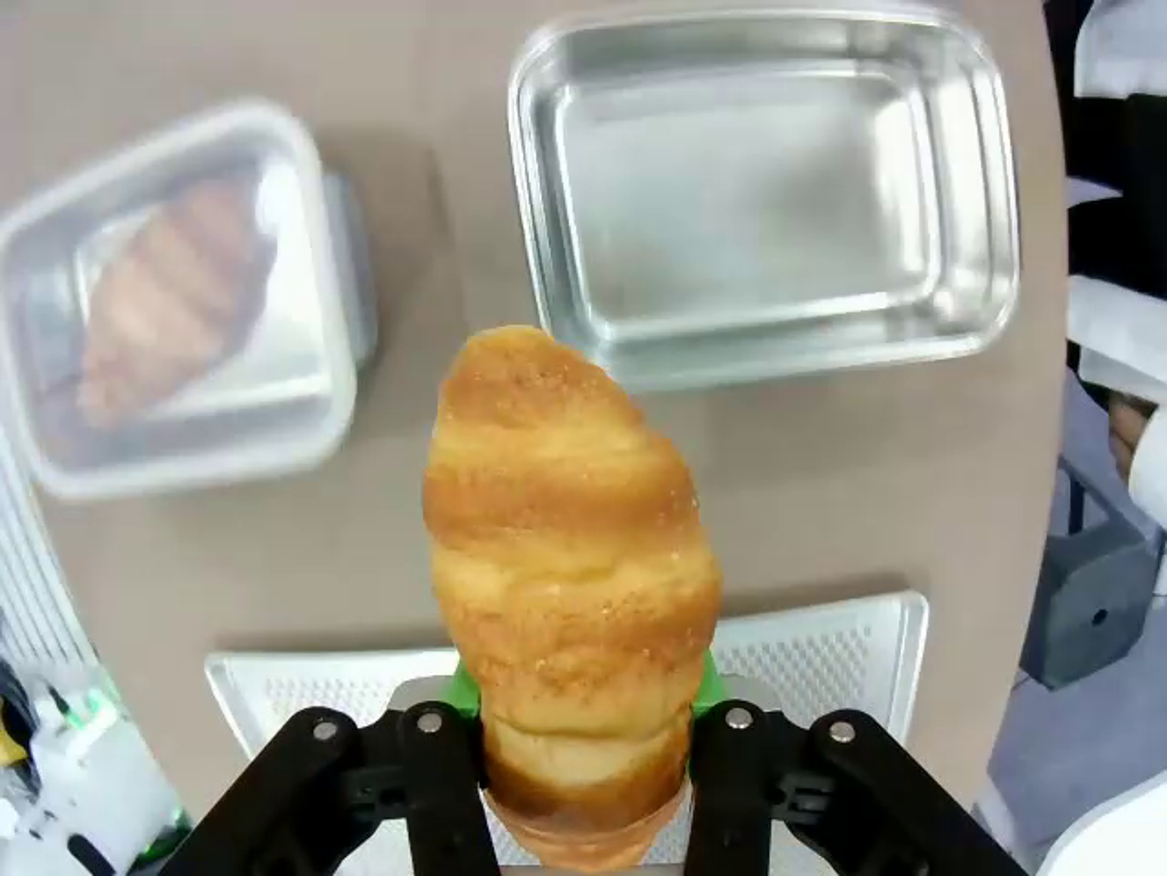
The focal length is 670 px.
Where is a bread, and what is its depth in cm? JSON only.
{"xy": [568, 623], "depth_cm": 9.7}
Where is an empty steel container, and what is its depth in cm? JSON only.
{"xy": [768, 183], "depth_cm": 25.5}
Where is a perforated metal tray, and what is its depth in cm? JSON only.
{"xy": [821, 657], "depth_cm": 33.2}
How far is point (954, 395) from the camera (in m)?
0.285
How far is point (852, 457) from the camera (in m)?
0.296
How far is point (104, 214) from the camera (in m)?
0.239
